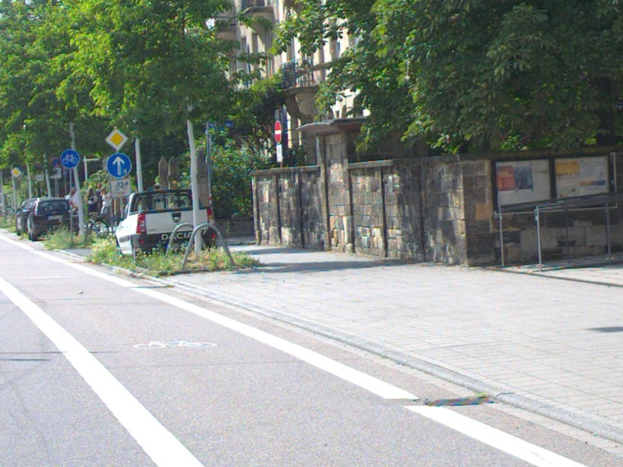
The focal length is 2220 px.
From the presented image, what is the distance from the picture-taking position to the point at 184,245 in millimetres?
43635

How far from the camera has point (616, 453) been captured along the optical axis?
1289 centimetres

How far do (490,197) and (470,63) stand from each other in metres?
2.10

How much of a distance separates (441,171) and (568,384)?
2059 centimetres

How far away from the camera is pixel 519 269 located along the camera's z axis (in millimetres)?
32365

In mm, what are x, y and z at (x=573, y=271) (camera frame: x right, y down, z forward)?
(3641, 530, 30943)

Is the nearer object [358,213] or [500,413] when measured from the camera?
[500,413]

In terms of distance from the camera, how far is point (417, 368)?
732 inches

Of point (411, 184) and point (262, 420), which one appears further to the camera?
point (411, 184)

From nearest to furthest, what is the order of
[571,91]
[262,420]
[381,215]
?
1. [262,420]
2. [571,91]
3. [381,215]

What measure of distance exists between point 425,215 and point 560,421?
78.8ft

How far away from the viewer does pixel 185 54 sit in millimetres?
40566

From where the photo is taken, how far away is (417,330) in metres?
22.2

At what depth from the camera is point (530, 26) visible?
3217 centimetres

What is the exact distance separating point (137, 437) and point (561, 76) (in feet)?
64.8

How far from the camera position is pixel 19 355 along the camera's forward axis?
20.5 metres

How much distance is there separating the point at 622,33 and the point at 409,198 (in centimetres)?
776

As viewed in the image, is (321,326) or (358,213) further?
(358,213)

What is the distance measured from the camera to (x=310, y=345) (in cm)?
2111

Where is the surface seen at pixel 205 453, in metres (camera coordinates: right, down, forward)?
(-0.62, 1.28, 13.05)

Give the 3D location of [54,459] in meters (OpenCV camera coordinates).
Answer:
(-1.49, 1.30, 12.85)

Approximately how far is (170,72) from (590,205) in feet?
35.6

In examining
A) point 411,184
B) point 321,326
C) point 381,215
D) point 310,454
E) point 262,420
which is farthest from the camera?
point 381,215
